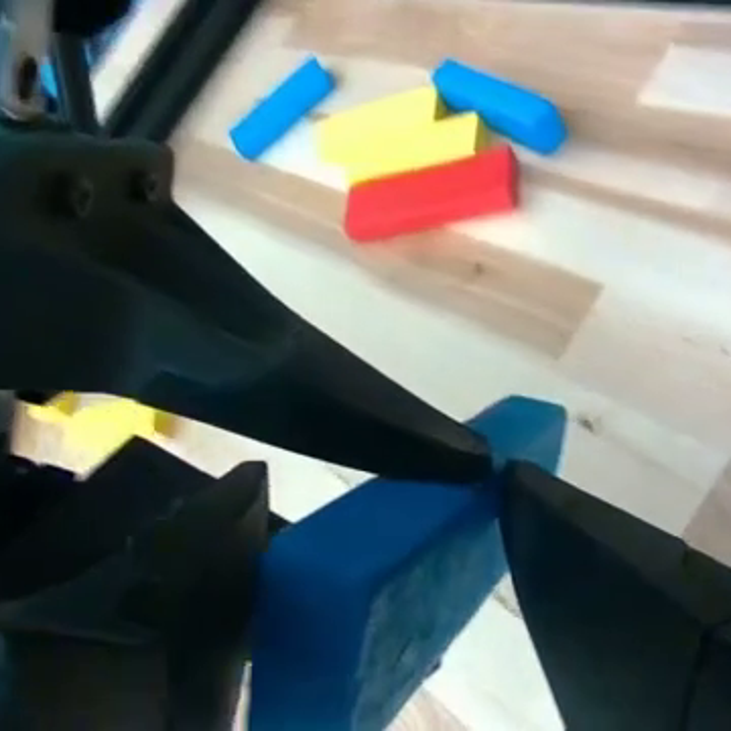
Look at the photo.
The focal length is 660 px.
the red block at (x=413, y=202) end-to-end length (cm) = 9.1
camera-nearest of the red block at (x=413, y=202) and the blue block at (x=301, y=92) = red block
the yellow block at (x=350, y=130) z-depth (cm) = 38.0
